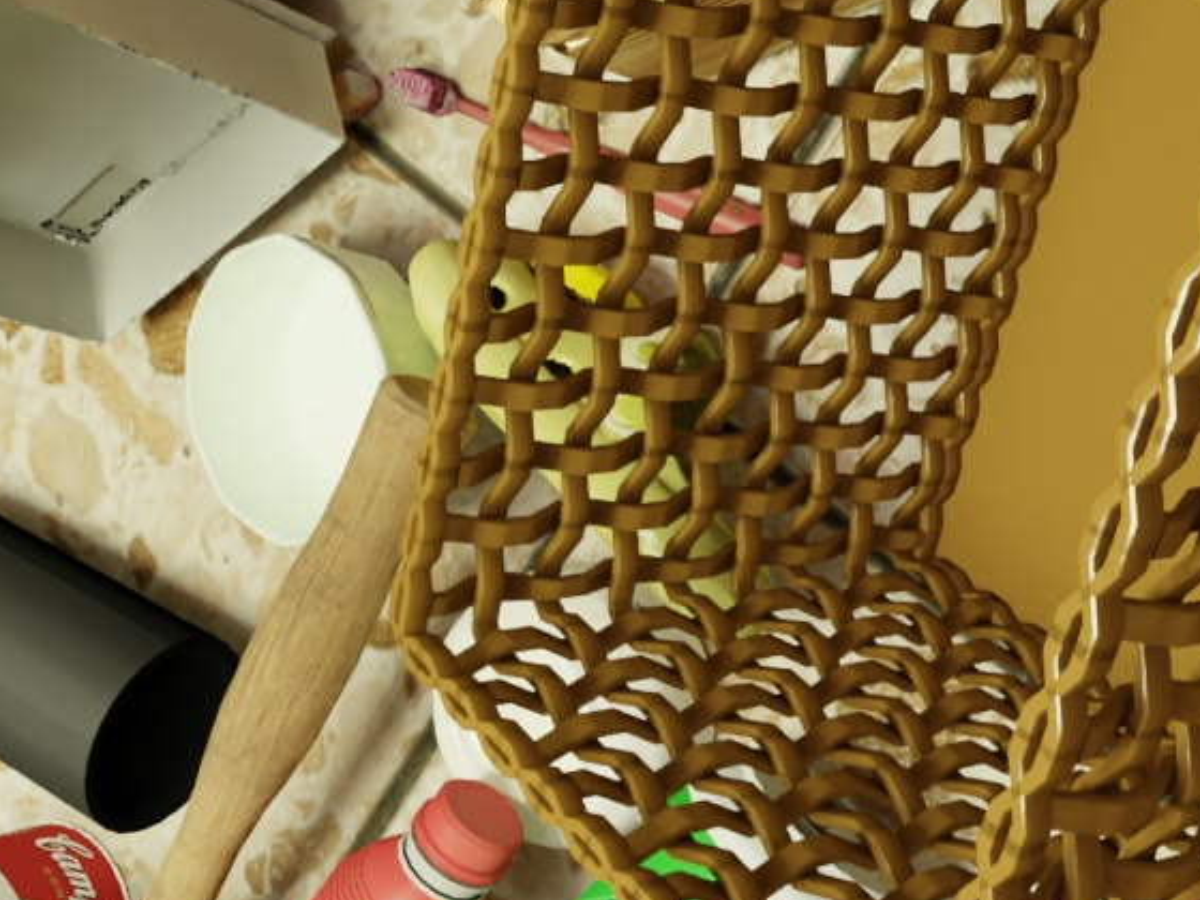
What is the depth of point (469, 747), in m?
0.687
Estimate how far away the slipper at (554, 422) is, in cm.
67.9
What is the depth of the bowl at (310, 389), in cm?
75.0
